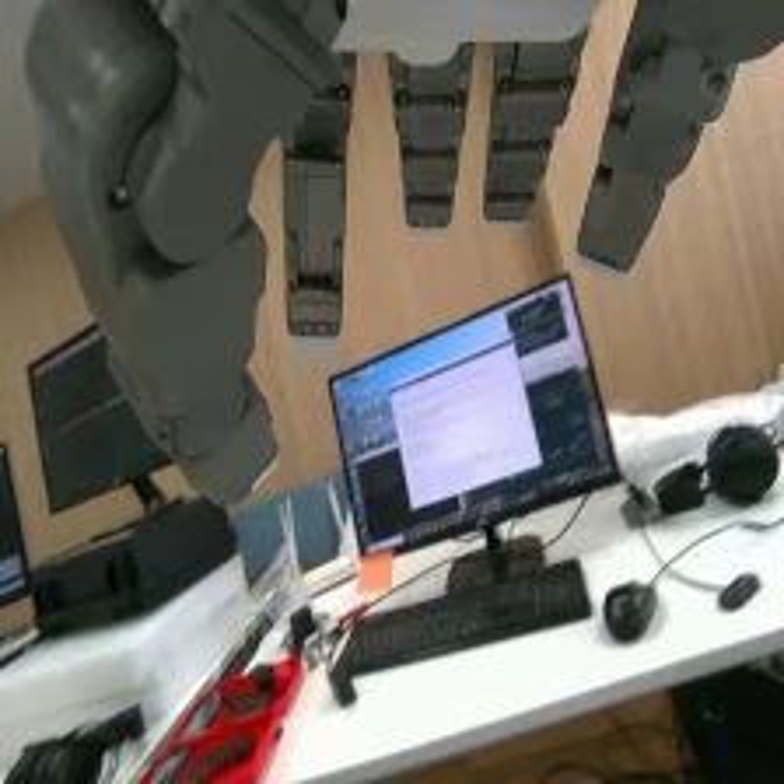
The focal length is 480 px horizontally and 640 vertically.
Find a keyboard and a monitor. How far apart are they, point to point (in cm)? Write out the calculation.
Keyboard: at (547, 596), depth ≈ 76.8 cm
Monitor: at (495, 414), depth ≈ 95.2 cm
Gap in the image plane ≈ 21.9 cm
Depth gap = 95.2 - 76.8 = 18.4 cm
Straight-line distance = √(gap in the image plane² + depth gap²) = √(21.9² + 18.4²) = 28.6 cm
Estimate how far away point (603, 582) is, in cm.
77.5
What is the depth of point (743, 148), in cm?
221.0
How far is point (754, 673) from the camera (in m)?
0.87
